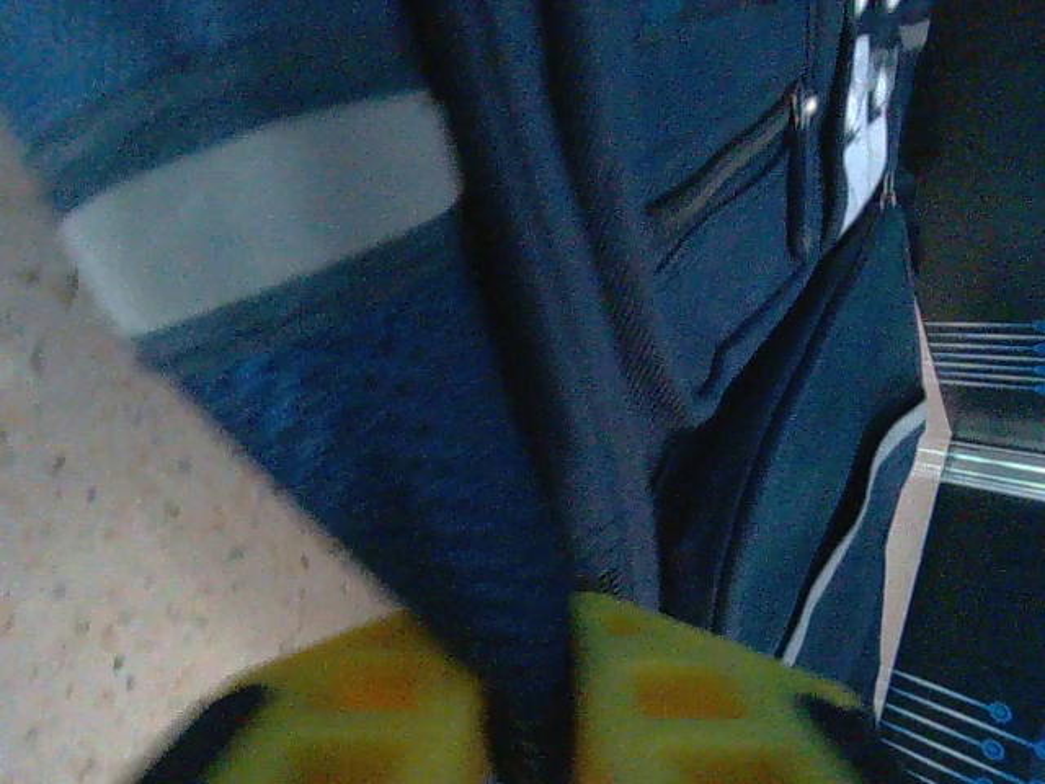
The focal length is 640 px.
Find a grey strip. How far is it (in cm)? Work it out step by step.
Pixel: (258, 211)
Opposite edges: (238, 139), (292, 278)
Size in pixels = √((292 − 238)² + (278 − 139)²) = 149 px
Real size ≈ 1.6 cm
Depth = focal length × real size / size in pixels = 640 × 1.6 / 149 = 6.9 cm
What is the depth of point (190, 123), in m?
0.067
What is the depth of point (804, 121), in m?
0.211
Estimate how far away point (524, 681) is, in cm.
7.3
